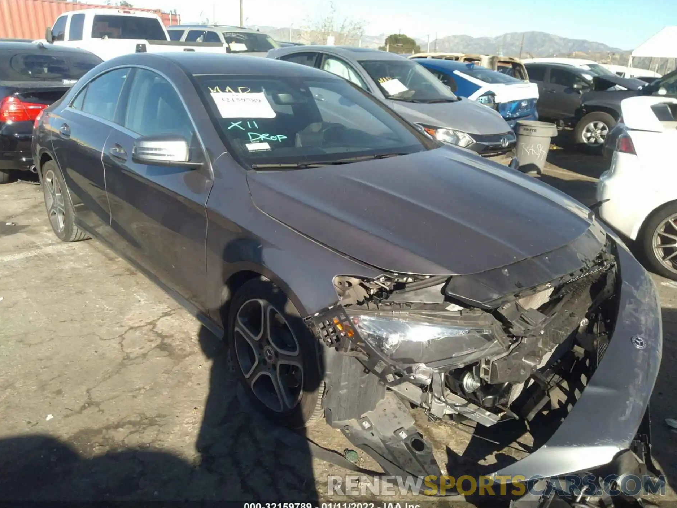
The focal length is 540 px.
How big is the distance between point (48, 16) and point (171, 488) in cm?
2550

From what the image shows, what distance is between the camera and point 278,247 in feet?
7.93

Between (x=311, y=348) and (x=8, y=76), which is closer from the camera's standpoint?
(x=311, y=348)

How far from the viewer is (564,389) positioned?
2424 millimetres

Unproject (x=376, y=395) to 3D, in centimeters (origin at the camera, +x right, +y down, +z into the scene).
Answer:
(17, 64, 245)

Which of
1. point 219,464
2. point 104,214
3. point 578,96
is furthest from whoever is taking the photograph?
point 578,96

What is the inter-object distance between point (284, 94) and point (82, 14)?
34.2 feet

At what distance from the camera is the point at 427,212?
2484 mm

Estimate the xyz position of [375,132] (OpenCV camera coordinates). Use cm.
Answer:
(24, -78, 351)

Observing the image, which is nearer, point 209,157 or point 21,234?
point 209,157

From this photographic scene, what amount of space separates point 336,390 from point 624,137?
372cm

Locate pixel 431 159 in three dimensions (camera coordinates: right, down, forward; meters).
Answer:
(0.55, -0.57, 3.25)

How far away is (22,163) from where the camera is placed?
6.23 meters

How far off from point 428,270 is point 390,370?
0.42 m

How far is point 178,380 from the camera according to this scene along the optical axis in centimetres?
315

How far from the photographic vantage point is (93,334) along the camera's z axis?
3604mm

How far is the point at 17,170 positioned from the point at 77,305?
14.8 ft

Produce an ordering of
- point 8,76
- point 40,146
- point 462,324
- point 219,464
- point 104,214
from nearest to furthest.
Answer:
1. point 462,324
2. point 219,464
3. point 104,214
4. point 40,146
5. point 8,76

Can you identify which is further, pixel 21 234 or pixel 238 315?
pixel 21 234

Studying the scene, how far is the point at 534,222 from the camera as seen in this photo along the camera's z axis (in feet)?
8.35

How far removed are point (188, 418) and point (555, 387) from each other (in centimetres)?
183

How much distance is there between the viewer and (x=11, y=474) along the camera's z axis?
2.45m

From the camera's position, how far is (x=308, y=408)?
2516 mm
